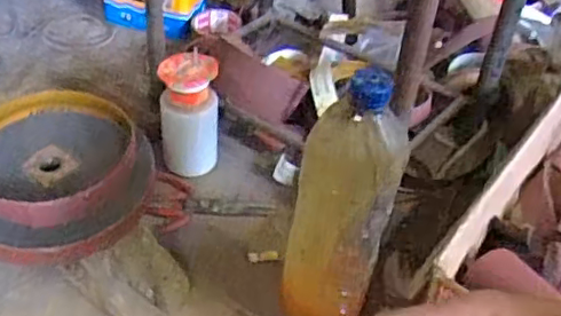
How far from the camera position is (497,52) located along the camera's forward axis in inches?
35.39

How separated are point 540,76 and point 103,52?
68.2 centimetres

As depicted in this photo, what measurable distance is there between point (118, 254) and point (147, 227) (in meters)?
0.046

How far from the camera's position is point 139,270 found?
0.716m

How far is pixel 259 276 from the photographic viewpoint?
780 mm

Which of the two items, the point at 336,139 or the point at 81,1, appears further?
the point at 81,1

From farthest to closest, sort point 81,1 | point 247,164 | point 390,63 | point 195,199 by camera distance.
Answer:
point 81,1 → point 390,63 → point 247,164 → point 195,199

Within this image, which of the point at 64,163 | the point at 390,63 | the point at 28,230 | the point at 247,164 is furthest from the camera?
the point at 390,63

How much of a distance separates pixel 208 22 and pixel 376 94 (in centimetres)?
67.3

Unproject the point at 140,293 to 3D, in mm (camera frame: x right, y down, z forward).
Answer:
(-152, 146, 709)

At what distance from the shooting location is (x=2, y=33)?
1103 millimetres

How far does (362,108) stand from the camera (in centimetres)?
53.5

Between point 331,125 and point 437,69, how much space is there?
56.7 cm

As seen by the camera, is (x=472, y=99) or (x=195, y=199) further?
(x=472, y=99)

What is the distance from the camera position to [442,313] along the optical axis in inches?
10.03

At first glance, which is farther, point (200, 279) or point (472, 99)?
point (472, 99)

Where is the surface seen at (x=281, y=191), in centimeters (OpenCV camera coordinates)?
(-0.1, 4.3, 87.1)

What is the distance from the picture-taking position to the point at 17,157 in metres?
0.716

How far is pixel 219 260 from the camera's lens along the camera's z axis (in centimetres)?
78.2

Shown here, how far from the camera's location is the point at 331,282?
25.39 inches

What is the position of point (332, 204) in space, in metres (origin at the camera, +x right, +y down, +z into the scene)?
(0.043, 0.039, 0.586)

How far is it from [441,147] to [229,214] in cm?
33.2

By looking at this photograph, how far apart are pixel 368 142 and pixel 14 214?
357 millimetres
